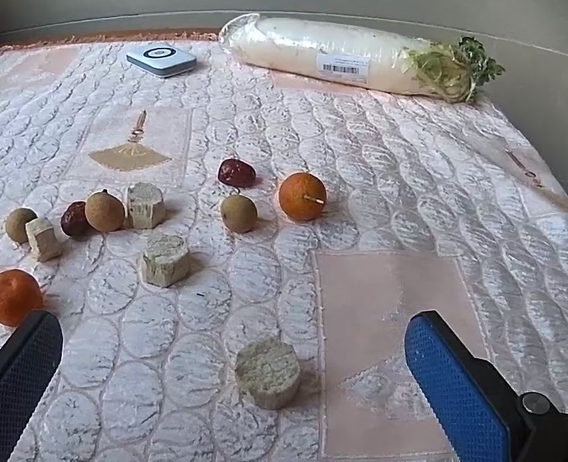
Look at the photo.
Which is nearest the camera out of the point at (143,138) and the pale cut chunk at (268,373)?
pale cut chunk at (268,373)
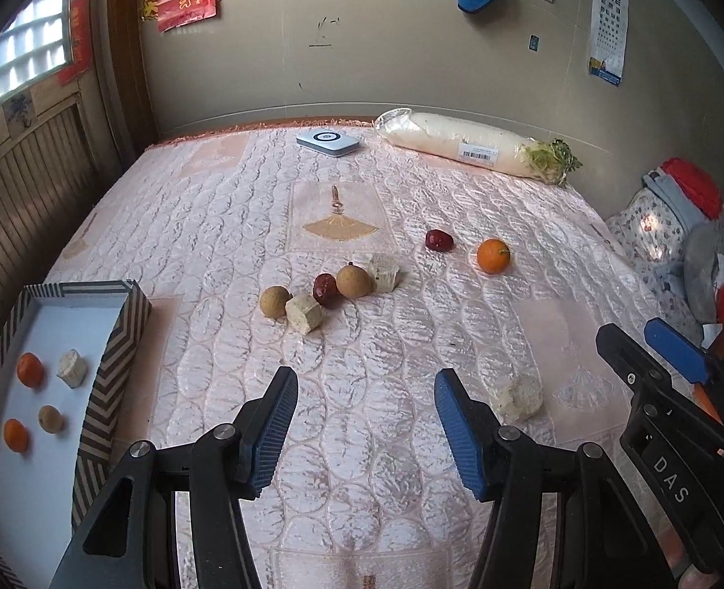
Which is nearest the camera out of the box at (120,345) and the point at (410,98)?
box at (120,345)
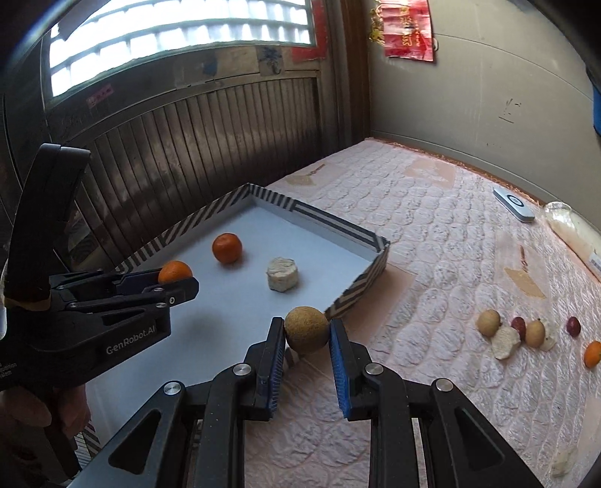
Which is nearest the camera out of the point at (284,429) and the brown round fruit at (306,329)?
brown round fruit at (306,329)
